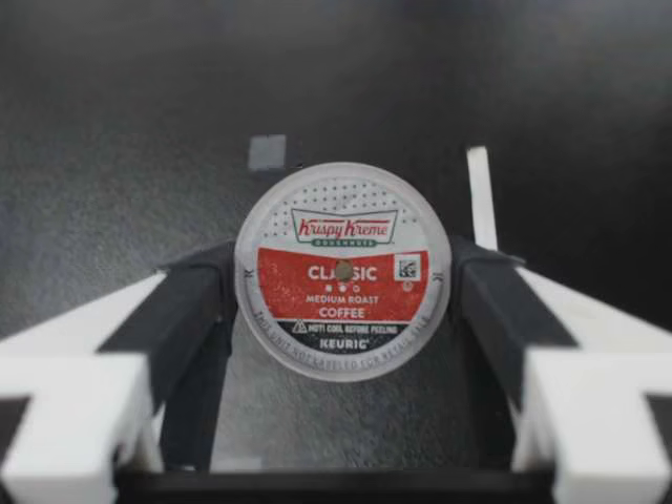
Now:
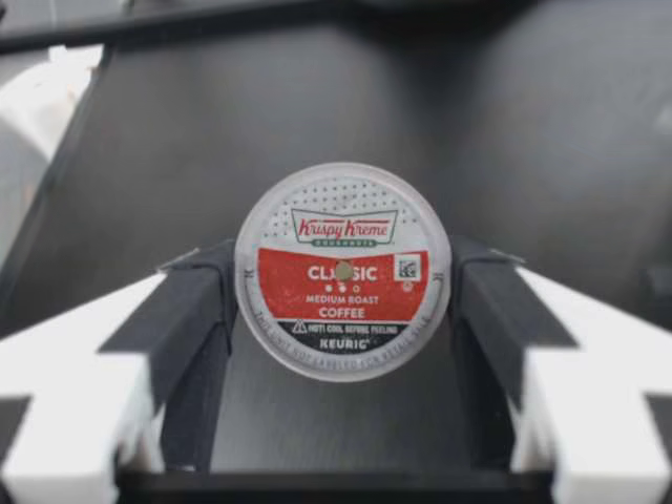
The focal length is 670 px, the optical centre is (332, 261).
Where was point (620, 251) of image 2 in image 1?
[653, 82]
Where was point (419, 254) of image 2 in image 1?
moved
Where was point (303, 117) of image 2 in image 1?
out of view
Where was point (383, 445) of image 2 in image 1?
hidden
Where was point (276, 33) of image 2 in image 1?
out of view
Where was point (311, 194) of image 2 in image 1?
moved
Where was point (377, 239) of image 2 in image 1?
moved
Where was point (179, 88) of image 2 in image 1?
out of view
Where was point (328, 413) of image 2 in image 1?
hidden
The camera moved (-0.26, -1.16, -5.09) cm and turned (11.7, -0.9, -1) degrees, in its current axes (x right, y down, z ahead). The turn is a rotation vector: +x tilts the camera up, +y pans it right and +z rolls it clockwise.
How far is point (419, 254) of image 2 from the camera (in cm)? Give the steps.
Same point in image 1: it moved, so can't triangulate
Depth ≈ 11.6 cm
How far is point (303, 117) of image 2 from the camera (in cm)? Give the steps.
Same point in image 1: out of view, so can't triangulate
Depth ≈ 52.0 cm
